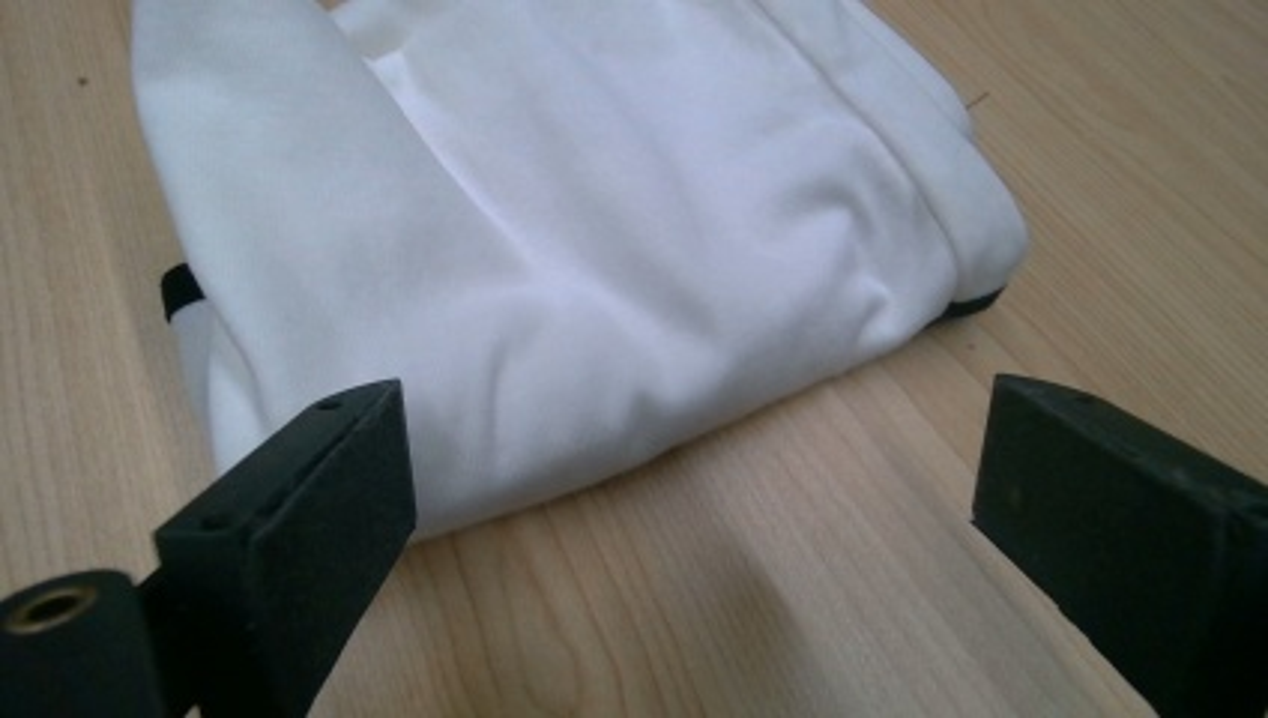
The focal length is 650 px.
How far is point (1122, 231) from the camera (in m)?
0.193
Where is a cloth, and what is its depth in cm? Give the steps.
Position in the image: (569, 237)
Endpoints: (192, 270), (1012, 270)
Span in pixels = 1012 - 192 = 820 px
Real span ≈ 16.3 cm
Depth = focal length · real span / span in pixels = 650 · 16.3 / 820 = 12.9 cm
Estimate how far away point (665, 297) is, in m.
0.131
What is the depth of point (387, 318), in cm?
11.2
